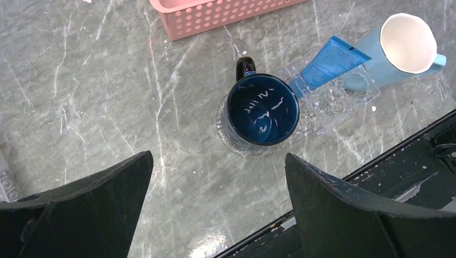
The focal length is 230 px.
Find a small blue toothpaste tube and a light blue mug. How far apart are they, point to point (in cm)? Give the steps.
Small blue toothpaste tube: pixel (339, 57), depth ≈ 24.8 cm
Light blue mug: pixel (399, 45), depth ≈ 33.6 cm
Difference in the image plane ≈ 14.0 cm
Depth difference = 33.6 - 24.8 = 8.8 cm
Straight-line distance = √(difference in the image plane² + depth difference²) = √(14.0² + 8.8²) = 16.5 cm
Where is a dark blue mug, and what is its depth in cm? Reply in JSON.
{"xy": [260, 113], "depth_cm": 35.1}
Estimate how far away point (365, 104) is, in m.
0.400
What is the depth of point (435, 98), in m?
0.424
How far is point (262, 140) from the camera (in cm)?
34.4
